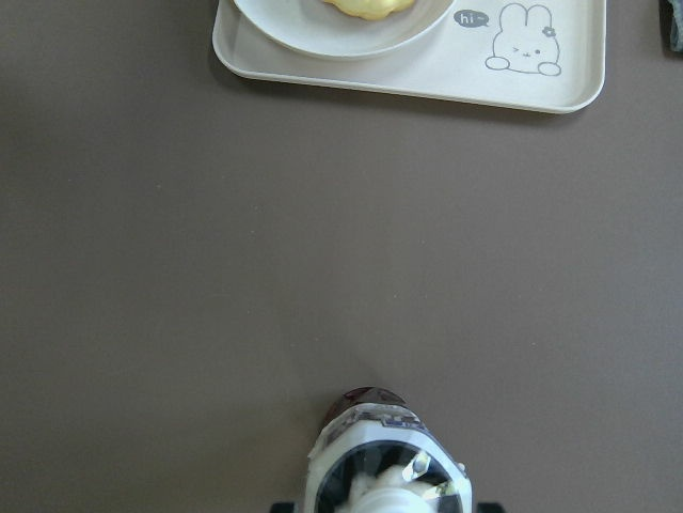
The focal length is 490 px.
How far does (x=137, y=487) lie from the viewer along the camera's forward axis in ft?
1.107

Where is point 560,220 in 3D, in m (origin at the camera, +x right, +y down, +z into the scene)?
(0.164, -0.026, 0.371)

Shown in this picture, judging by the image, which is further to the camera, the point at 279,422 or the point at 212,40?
the point at 212,40

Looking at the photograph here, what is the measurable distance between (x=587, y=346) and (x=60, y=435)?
0.378 m

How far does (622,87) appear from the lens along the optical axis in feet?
1.286

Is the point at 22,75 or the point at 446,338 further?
the point at 22,75

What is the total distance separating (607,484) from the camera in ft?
1.100

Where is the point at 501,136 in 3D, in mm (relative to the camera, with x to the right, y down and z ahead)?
(123, -92, 385)

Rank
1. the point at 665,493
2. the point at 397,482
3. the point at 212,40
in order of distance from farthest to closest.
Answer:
the point at 212,40
the point at 665,493
the point at 397,482

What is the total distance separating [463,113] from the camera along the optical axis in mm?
388

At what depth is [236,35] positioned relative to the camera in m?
0.401

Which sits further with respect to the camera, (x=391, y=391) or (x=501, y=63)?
(x=501, y=63)

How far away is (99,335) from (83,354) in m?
0.017

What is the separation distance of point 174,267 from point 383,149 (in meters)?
0.182

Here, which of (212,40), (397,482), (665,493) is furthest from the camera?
(212,40)

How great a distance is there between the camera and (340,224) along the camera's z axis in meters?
0.372

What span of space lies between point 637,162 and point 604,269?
3.55 inches

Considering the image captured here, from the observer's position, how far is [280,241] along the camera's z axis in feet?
1.215

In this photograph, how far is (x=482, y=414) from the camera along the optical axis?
0.345m

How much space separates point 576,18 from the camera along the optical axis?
0.403 m

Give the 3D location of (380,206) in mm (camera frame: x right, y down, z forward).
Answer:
(29, -37, 375)

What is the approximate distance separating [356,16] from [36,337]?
34.3cm

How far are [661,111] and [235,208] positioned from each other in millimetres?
342
